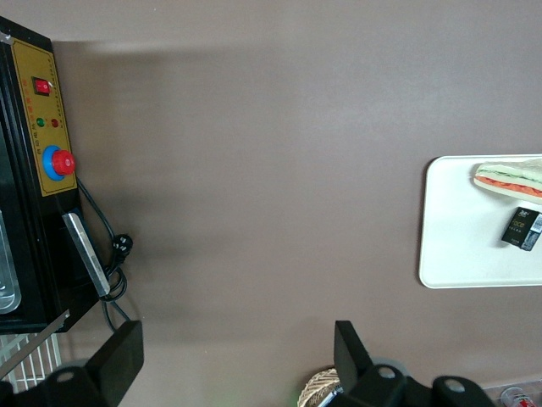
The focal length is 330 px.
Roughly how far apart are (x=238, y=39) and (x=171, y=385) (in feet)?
2.265

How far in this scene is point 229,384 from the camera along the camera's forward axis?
0.689m

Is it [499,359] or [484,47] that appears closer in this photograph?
[484,47]

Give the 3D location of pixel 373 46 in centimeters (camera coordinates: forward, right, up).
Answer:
(55.5, 17.1, 27.5)

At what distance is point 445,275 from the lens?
641mm

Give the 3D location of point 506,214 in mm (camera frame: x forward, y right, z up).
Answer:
(613, 439, -12)

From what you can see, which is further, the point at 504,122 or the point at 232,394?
the point at 232,394

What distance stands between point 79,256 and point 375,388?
22.72 inches

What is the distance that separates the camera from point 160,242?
2.045ft

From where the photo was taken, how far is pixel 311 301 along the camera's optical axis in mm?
653

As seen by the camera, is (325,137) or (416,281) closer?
(325,137)

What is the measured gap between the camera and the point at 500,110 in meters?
0.576

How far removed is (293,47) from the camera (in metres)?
0.556

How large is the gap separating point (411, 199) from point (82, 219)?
608 millimetres

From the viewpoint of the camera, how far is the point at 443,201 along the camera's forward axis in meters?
0.608

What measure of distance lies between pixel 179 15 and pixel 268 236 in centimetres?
41.2

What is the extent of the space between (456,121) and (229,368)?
648 mm

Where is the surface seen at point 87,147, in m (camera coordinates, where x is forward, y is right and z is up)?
(0.583, -0.331, 0.108)

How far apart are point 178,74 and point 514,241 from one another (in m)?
0.665

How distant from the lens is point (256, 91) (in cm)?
57.0

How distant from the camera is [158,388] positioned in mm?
691
